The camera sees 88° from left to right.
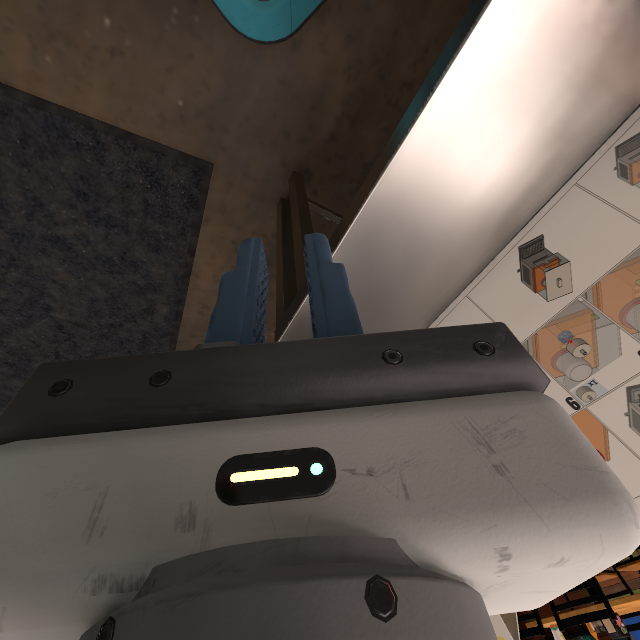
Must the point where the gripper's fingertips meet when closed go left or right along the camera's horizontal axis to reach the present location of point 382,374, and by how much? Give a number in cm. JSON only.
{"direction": "right", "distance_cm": 3.0}

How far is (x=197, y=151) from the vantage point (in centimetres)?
95.1

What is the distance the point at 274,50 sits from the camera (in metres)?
0.824

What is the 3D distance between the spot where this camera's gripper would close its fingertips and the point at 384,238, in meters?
0.251

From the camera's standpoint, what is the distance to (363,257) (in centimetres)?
39.9

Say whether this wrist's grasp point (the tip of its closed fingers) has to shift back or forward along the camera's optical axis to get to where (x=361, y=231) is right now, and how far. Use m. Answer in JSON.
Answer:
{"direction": "forward", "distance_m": 0.216}

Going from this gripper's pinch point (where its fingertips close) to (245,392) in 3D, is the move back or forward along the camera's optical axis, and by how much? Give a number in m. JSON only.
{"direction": "back", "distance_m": 0.092}

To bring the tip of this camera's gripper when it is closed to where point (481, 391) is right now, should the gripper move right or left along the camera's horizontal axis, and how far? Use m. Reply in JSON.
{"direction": "right", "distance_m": 0.049}

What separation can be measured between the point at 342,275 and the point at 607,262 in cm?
35.7

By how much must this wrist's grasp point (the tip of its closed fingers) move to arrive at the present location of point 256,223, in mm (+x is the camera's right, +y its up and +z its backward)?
(-194, 289, -945)

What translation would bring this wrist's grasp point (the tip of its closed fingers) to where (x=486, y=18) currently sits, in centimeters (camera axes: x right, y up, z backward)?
(15.0, 21.1, -10.7)

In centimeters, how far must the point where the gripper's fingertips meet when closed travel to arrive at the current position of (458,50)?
26.5

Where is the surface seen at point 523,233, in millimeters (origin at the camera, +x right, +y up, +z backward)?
(237, 101, -388)

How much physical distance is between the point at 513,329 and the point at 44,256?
1.360 m

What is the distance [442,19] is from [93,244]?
1185 mm

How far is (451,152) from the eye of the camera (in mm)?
331

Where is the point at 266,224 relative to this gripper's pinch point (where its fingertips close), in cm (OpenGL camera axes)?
(-16.2, 28.7, -95.1)

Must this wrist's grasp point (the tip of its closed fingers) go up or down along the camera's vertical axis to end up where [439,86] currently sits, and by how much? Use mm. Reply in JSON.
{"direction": "up", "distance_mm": 175}

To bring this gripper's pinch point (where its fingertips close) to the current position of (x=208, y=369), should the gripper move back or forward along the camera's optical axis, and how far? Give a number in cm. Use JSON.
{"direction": "back", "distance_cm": 8.7}

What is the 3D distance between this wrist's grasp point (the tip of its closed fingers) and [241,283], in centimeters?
4.4
